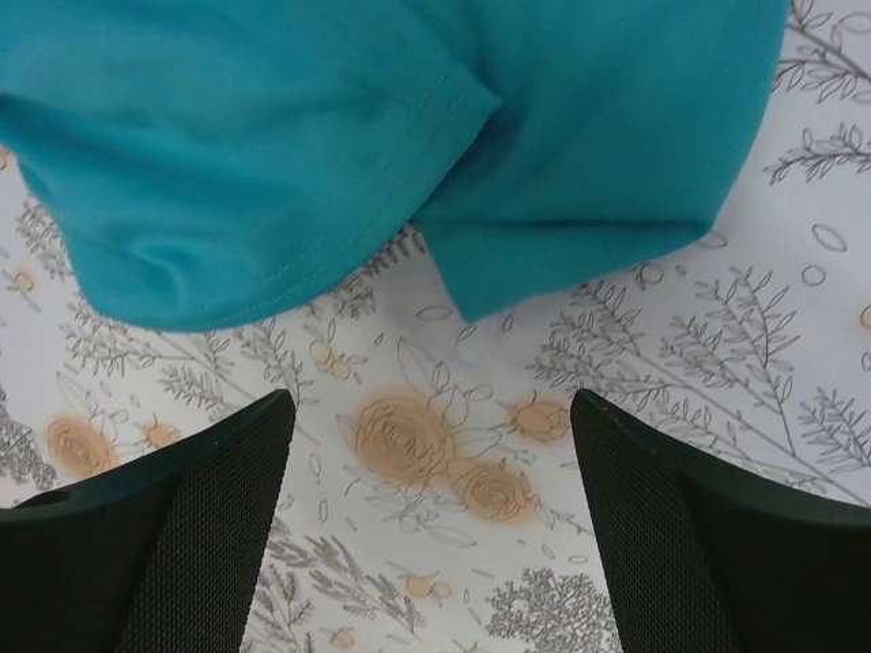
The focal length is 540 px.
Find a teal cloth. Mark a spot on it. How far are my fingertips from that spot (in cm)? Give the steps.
Where the fingertips would meet: at (431, 401), depth: about 14.9 cm
Teal cloth: at (222, 153), depth: about 16.3 cm
Ahead = object depth - fingertip depth = 16.3 - 14.9 = 1.4 cm
Right of the fingertips: about -6.4 cm
Down from the fingertips: about -7.4 cm
Straight-line distance = sqrt(ahead^2 + right^2 + down^2) = sqrt(1.4^2 + (-6.4)^2 + (-7.4)^2) = 9.9 cm
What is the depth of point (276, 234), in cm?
16.9
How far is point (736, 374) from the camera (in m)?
0.17
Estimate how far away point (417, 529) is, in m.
0.23
